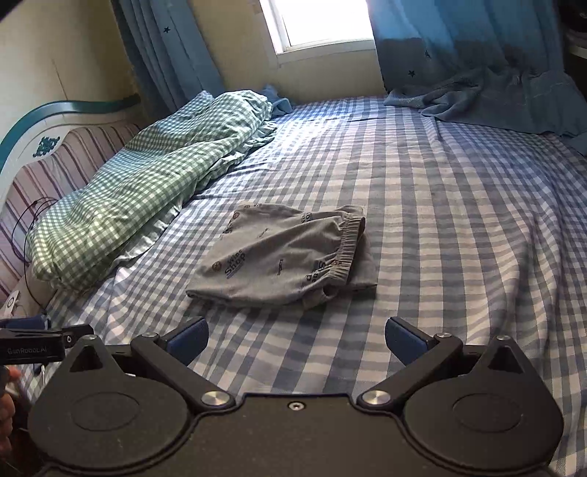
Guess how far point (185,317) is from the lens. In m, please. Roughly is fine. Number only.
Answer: 0.41
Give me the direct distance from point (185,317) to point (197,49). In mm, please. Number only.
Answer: 1346
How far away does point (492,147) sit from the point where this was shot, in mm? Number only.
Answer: 572
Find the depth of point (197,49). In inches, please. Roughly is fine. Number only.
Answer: 41
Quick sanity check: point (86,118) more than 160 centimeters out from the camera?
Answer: no
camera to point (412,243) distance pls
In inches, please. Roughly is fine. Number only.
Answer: 16
